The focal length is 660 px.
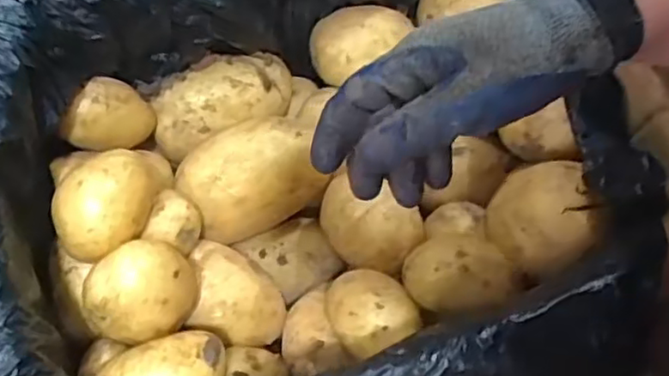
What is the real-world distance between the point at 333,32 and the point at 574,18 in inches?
11.83

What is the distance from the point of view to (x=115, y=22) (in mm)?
484

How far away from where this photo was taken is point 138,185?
465mm

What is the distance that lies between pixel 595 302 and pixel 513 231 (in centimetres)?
9.8

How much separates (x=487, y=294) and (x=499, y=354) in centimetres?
8.9

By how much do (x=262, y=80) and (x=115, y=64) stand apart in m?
0.132

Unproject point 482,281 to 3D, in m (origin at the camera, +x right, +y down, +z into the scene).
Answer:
(0.104, 0.067, 0.489)

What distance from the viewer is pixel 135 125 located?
0.525 metres

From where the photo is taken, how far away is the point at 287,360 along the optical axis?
1.759ft

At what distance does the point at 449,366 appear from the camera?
391mm

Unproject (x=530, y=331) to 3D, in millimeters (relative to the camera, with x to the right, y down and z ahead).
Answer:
(115, 86, 412)

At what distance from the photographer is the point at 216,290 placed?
1.687 ft

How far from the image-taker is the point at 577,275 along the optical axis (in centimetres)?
43.7

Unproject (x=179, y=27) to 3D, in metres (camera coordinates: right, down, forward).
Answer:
(-0.126, -0.130, 0.516)

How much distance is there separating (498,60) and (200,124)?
0.314 metres

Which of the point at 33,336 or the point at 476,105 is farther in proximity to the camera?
the point at 33,336

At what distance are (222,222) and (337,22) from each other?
21.0cm

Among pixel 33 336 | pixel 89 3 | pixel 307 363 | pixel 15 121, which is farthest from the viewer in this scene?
pixel 307 363

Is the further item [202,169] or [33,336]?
[202,169]

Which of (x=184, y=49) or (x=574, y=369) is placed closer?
(x=574, y=369)

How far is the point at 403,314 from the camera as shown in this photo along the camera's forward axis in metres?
0.487

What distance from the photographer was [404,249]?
528mm

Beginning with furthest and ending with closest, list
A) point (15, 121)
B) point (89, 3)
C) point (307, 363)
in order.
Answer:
point (307, 363), point (89, 3), point (15, 121)
